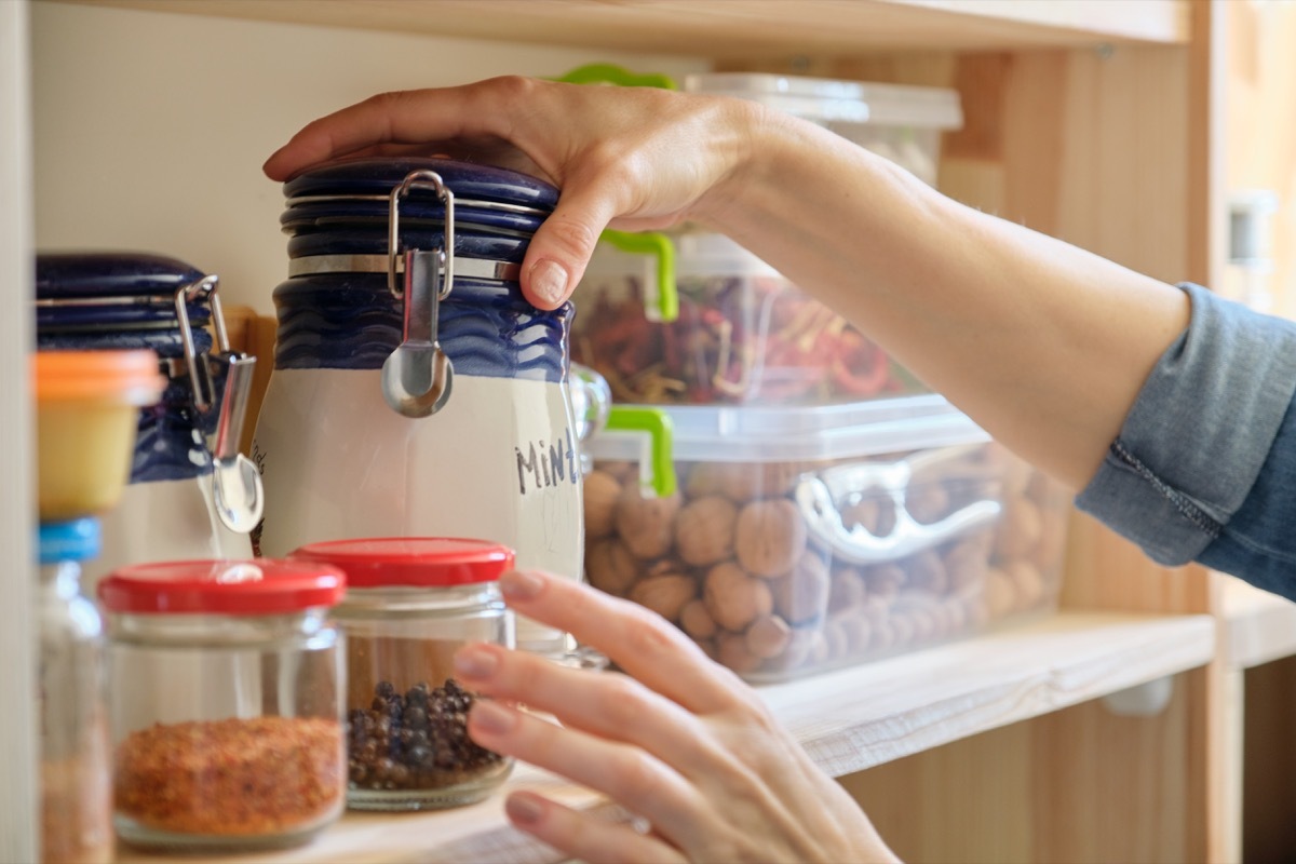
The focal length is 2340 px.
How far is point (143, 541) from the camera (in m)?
0.91
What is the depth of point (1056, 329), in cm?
125.1
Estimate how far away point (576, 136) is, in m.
1.09
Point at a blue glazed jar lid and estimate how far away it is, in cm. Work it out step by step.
Position in the image: (447, 170)
Opposite edges: (289, 180), (556, 188)
Span in pixels = √((556 - 289)² + (188 - 180)²) = 267 px
Real span ≈ 11.3 cm
Depth = focal length · real span / span in pixels = 2340 · 11.3 / 267 = 99.0 cm
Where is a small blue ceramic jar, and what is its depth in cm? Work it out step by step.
Position in the image: (187, 413)
Opposite edges: (115, 252), (210, 557)
Span in pixels = √((210 - 115)² + (557 - 252)²) = 319 px
Real span ≈ 12.5 cm
Depth = focal length · real span / span in pixels = 2340 · 12.5 / 319 = 91.7 cm
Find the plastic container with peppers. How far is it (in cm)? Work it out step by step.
Position in the image: (721, 333)
Opposite edges: (575, 299), (925, 390)
Span in pixels = √((925 - 575)² + (390 - 299)²) = 362 px
Real span ≈ 20.1 cm
Depth = focal length · real span / span in pixels = 2340 · 20.1 / 362 = 129.9 cm
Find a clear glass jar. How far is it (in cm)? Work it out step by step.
Position in the image: (226, 702)
Opposite edges: (220, 563), (228, 850)
Span in pixels = √((228 - 220)² + (850 - 563)²) = 287 px
Real span ≈ 10.4 cm
Depth = focal length · real span / span in pixels = 2340 · 10.4 / 287 = 84.8 cm
